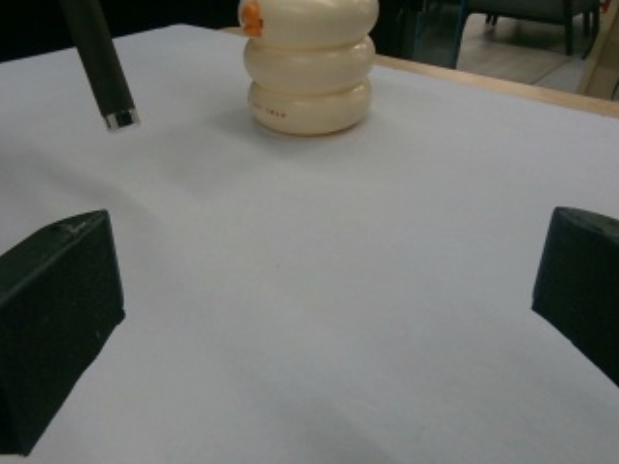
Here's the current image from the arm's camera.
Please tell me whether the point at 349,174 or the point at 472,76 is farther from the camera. the point at 472,76
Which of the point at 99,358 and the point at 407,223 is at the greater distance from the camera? the point at 407,223
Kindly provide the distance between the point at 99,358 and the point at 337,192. about 0.162 m
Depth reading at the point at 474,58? about 2.823 m
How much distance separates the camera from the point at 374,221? about 0.243 m
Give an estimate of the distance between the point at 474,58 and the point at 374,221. about 3.018 m
